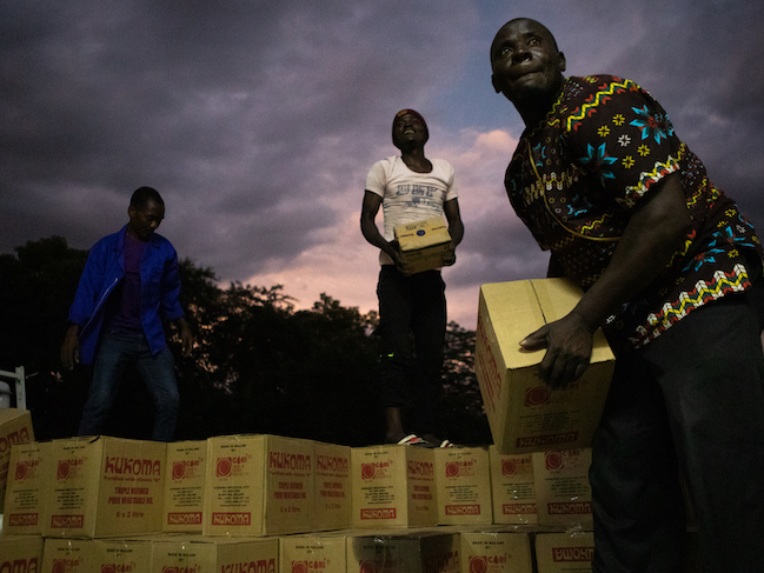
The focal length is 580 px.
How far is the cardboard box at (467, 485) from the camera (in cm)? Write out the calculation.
Opposite edges: (463, 446), (463, 524)
Physical span: about 38.5 cm
Span in the image = 524 - 446 = 78 px
Distance from the camera = focal length * physical span / span in the image = 580 * 38.5 / 78 = 286.3 cm
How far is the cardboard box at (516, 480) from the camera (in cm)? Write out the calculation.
Opposite edges: (494, 445), (500, 523)
Physical span: about 37.1 cm
Span in the image = sqrt((500 - 494)^2 + (523 - 445)^2) = 78 px
Distance from the camera = focal length * physical span / span in the image = 580 * 37.1 / 78 = 275.9 cm
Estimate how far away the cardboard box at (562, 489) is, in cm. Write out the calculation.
Opposite edges: (562, 450), (562, 526)
Physical span: about 33.4 cm
Span in the image = 526 - 450 = 76 px
Distance from the camera = focal length * physical span / span in the image = 580 * 33.4 / 76 = 254.9 cm
